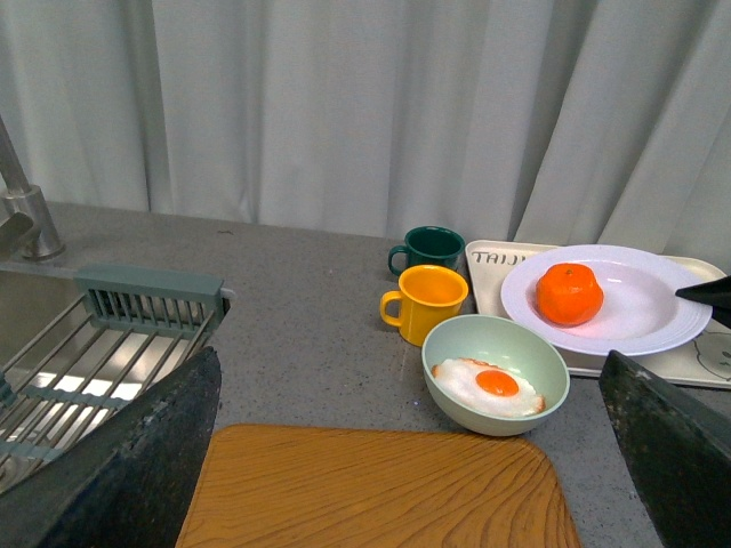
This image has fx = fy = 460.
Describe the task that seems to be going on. A robot seems to be handling or arranging dishes and toy-like food on a kitchen counter.
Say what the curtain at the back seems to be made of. Light grey fabric
Assess if the plate located at (645, 312) is at a larger distance from the camera than the point at (329, 428). Return a boolean. True
The drying rack located at (115, 331) — depth in centimeters? Leave out the unit. 61.2
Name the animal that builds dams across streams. The beaver
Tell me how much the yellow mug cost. I can't tell the mug's price from a photo.
